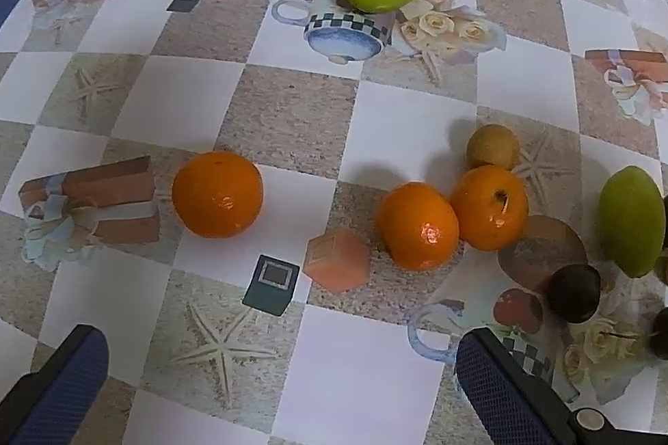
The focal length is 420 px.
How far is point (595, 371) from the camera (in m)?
0.150
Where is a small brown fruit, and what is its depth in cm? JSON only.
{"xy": [493, 145], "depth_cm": 17.7}
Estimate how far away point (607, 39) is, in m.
0.210
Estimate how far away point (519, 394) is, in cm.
7.4
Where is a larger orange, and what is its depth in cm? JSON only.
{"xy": [489, 203], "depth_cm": 15.9}
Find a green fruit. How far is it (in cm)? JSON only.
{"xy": [630, 203], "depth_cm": 14.6}
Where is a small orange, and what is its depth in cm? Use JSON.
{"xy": [216, 188], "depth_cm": 17.4}
